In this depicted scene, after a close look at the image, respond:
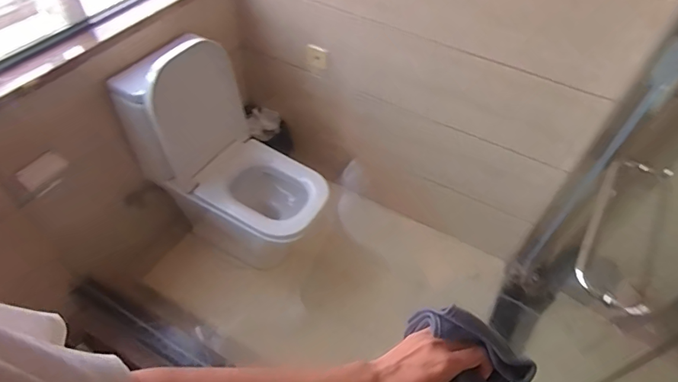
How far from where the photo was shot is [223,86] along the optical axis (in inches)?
56.45

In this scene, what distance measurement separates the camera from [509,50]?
134.2 centimetres

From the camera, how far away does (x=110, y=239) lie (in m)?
1.55

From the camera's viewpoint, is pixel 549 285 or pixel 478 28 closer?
pixel 478 28

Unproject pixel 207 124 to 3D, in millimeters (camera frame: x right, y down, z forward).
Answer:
(-440, -223, 1453)

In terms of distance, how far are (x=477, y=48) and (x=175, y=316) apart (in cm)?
134.1

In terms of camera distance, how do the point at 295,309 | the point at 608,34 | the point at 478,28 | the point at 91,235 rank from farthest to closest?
the point at 295,309 > the point at 91,235 > the point at 478,28 > the point at 608,34

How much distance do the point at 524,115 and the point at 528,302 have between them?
68.4 centimetres

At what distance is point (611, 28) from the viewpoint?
1128 mm

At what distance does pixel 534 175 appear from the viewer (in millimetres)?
1533

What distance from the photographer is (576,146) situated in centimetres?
132.0

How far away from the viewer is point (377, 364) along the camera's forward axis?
1.518 feet

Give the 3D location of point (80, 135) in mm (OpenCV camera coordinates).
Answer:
(-727, -156, 1226)

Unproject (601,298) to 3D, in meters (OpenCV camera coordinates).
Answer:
(0.492, 0.202, 0.815)

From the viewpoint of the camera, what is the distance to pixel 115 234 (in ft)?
5.08

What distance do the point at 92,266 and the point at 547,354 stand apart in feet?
5.54

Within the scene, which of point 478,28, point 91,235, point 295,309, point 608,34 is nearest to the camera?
point 608,34

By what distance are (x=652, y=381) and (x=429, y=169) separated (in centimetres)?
106.7

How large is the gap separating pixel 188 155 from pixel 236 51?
49.3 centimetres

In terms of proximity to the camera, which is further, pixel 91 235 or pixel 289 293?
pixel 289 293

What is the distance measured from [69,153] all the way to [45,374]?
43.68 inches

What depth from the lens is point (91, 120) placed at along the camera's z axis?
1.23 meters
